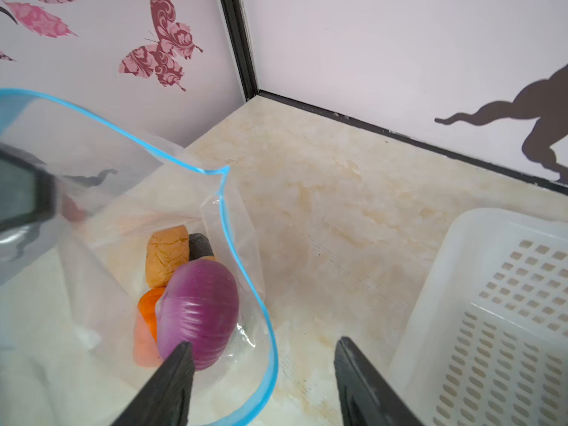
Input: Ignoring left-right and up-down, how far ahead of the fingers along the tool axis is the purple onion? Give it in m. Leave out the unit.
Output: 0.060
Input: In the approach direction, what's the distance between the fingertips and the white basket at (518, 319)? Give it in m. Leave out the unit.
Output: 0.109
Input: Which side would I find the white basket on relative to my fingers, left or right?
Output: right
